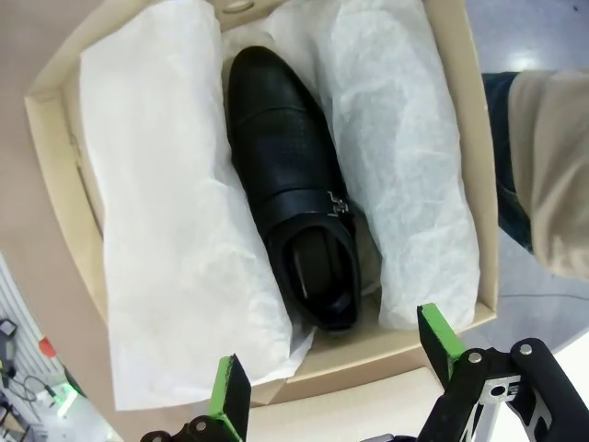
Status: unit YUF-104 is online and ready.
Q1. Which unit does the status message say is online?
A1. The unit online is YUF-104.

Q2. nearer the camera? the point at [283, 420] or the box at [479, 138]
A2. the box at [479, 138]

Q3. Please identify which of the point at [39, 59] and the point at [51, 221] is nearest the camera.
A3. the point at [39, 59]

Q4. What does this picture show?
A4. A wrist or gripper camera looks down at an open cardboard box holding a black dress shoe between white paper-wrapped bundles, with black and green gripper fingers at the bottom edge.

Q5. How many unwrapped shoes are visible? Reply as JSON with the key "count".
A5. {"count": 1}

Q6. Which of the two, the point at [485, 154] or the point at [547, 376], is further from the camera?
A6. the point at [485, 154]

